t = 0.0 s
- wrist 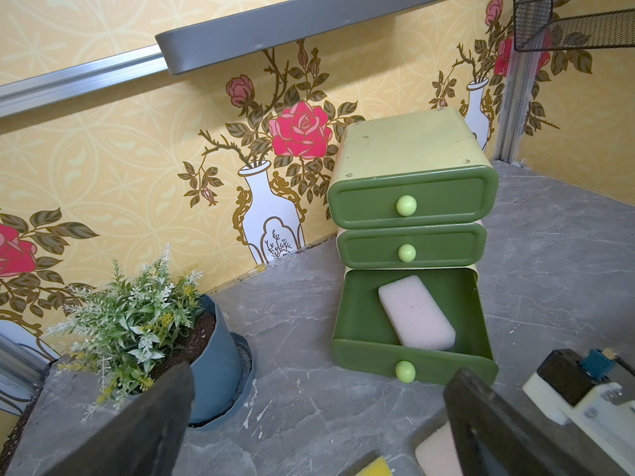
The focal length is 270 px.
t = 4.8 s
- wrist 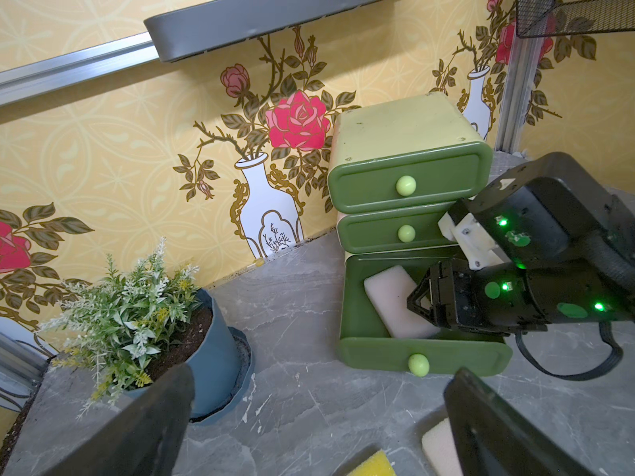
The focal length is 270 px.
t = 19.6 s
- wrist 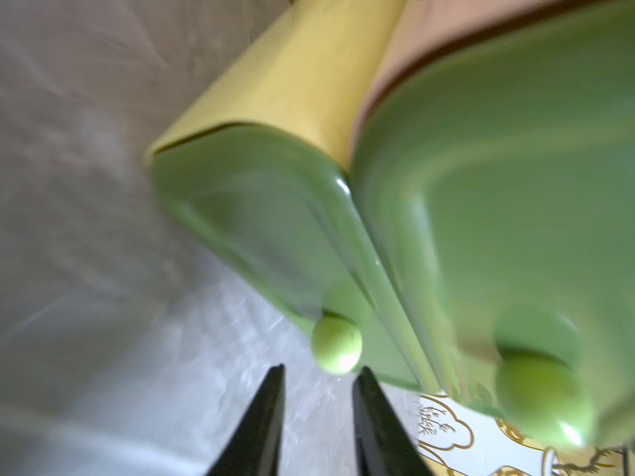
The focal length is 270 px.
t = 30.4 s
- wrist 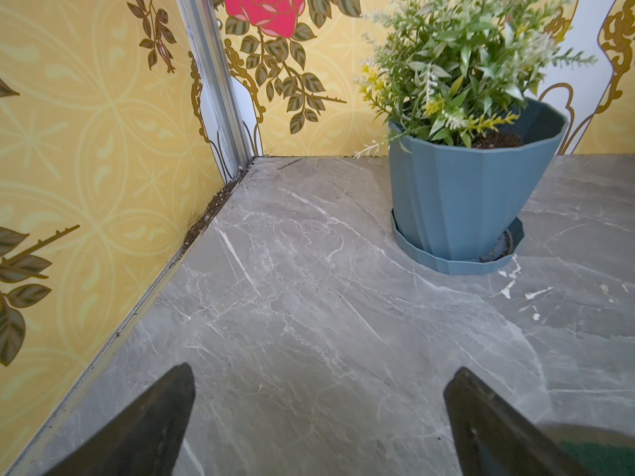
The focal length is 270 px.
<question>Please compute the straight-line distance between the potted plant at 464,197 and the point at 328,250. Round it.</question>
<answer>about 0.15 metres</answer>
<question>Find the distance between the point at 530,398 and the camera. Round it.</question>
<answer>about 0.19 metres</answer>
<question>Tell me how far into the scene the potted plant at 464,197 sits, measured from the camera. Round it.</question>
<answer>about 0.21 metres</answer>
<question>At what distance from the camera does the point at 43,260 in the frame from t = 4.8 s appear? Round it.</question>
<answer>about 0.45 metres</answer>
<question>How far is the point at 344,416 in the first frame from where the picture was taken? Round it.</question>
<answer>about 0.35 metres</answer>
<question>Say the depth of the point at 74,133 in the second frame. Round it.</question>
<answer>about 0.39 metres</answer>
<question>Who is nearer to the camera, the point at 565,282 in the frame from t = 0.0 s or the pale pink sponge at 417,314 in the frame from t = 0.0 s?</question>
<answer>the pale pink sponge at 417,314 in the frame from t = 0.0 s</answer>
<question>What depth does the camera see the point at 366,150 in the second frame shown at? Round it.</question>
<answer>about 0.32 metres</answer>
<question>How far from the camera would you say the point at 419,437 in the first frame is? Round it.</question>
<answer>about 0.32 metres</answer>
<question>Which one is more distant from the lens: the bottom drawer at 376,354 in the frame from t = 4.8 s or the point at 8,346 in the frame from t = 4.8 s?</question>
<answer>the point at 8,346 in the frame from t = 4.8 s</answer>
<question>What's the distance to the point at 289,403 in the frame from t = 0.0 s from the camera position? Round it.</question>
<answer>about 0.38 metres</answer>
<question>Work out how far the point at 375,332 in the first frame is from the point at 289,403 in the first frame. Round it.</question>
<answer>about 0.15 metres</answer>
